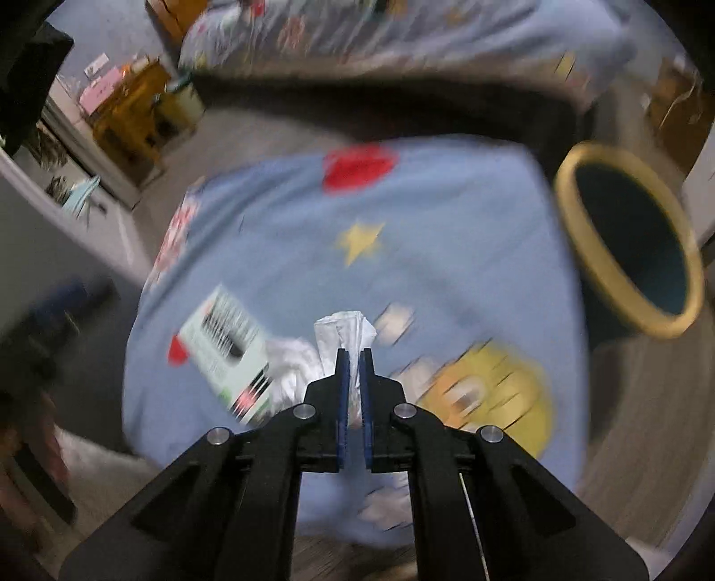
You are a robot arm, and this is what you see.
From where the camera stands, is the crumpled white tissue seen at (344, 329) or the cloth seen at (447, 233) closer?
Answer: The crumpled white tissue.
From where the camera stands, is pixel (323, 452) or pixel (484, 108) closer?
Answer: Pixel (323, 452).
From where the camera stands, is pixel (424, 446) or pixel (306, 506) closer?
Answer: Pixel (424, 446).
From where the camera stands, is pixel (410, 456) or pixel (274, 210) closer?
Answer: Pixel (410, 456).
